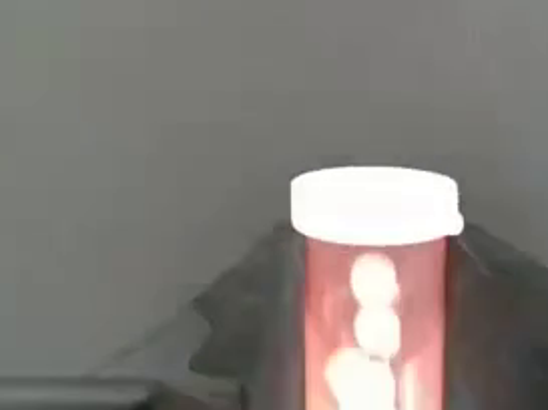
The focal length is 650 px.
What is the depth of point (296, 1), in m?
0.14
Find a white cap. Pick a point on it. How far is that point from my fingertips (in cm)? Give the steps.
Where the fingertips would meet: pixel (370, 245), depth ≈ 10.9 cm
White cap: pixel (360, 203), depth ≈ 10.2 cm
Forward = object depth - fingertip depth = 10.2 - 10.9 = -0.7 cm
Right of the fingertips ≈ -0.2 cm
Down from the fingertips ≈ -0.8 cm
Straight-line distance = √(forward² + right² + down²) = √((-0.7)² + (-0.2)² + (-0.8)²) = 1.1 cm
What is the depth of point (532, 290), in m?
0.08
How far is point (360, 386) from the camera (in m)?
0.10
